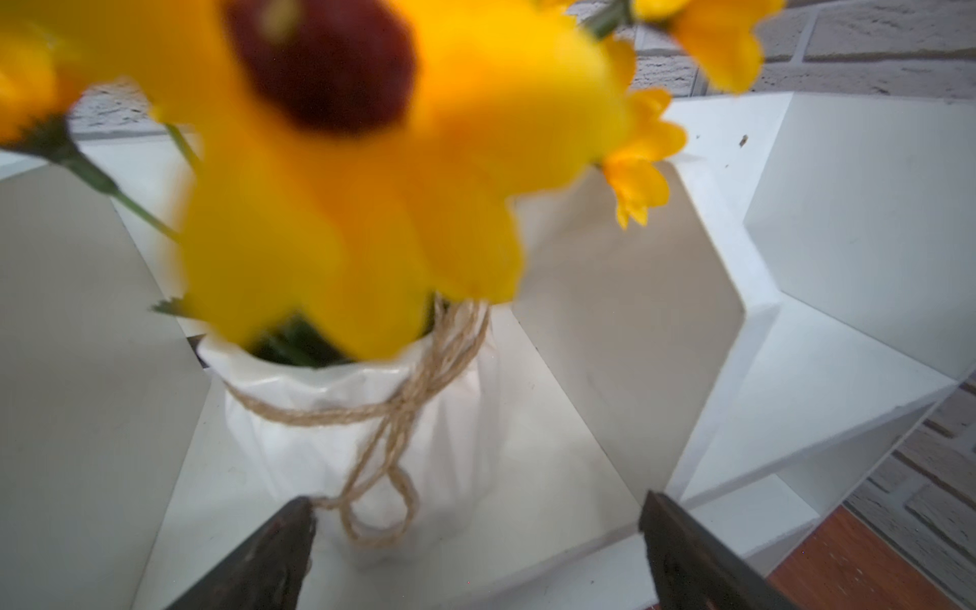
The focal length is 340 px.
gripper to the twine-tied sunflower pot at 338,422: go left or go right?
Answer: From the hand's current position, the twine-tied sunflower pot at 338,422 is to the left.
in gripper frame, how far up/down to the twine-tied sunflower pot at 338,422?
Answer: The up/down offset of the twine-tied sunflower pot at 338,422 from the tool axis, in the gripper's frame, is 21mm up.
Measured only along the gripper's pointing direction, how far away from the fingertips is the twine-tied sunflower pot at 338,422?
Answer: The approach depth from the fingertips to the twine-tied sunflower pot at 338,422 is about 7mm.
